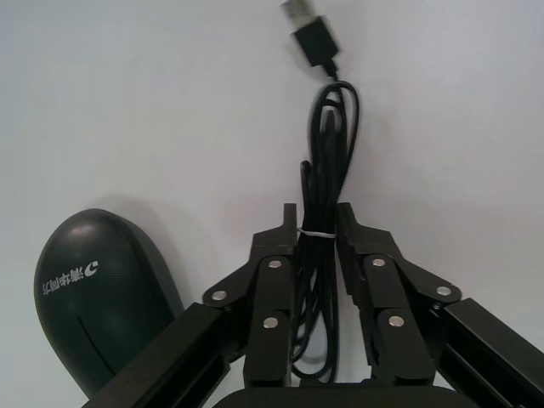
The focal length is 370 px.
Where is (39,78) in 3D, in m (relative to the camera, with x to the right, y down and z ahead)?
(-0.149, -0.080, 0.245)

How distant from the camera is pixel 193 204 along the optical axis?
0.21m

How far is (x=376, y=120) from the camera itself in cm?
18.1

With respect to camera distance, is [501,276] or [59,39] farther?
[59,39]

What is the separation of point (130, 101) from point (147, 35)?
4.1cm

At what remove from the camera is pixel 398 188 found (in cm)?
18.0

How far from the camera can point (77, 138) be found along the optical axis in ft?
0.77

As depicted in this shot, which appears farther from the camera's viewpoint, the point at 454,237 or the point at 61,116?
the point at 61,116

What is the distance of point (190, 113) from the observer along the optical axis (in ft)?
0.71

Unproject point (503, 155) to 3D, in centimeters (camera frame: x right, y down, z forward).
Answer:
(10.9, -2.3, 16.7)

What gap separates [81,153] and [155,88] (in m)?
0.06

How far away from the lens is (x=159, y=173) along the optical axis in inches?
8.65

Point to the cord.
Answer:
[331, 127]

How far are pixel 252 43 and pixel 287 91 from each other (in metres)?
0.04

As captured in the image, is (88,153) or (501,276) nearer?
(501,276)

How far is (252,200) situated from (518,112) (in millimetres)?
138

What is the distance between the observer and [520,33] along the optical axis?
6.57 inches

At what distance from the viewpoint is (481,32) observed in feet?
0.56
